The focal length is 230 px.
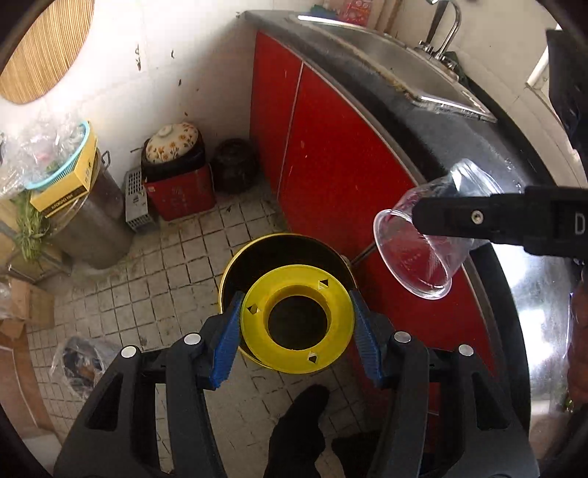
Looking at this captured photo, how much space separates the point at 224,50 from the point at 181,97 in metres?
0.248

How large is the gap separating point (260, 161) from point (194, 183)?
1.068ft

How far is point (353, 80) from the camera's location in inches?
9.44

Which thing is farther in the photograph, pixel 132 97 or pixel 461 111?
pixel 132 97

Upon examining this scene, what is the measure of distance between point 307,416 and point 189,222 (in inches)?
35.64

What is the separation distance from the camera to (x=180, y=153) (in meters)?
0.684

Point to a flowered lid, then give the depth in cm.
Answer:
(172, 144), 67.3 cm

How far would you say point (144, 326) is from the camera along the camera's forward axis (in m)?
0.710

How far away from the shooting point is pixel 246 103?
2.735 ft

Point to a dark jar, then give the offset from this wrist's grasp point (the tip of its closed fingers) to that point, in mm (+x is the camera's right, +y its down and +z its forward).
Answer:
(235, 165), offset (-244, -333, 739)

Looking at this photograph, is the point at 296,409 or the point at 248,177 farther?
the point at 248,177

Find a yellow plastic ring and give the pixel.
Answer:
(297, 320)

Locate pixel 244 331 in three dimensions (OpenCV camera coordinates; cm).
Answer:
(-2.5, 4.5, 10.2)

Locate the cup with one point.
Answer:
[415,253]

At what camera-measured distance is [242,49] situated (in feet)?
1.948

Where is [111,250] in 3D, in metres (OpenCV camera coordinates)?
(-0.782, 0.053, 0.728)

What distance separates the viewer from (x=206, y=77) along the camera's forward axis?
647 millimetres

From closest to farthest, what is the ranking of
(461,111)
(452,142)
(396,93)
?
1. (452,142)
2. (396,93)
3. (461,111)

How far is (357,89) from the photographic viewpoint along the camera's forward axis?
9.56 inches

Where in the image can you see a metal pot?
(88, 228)

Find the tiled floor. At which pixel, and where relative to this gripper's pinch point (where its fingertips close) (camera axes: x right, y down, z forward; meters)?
[165,279], offset (-0.532, 0.133, 0.680)

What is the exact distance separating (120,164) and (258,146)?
2.188ft

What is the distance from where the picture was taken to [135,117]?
63.2cm
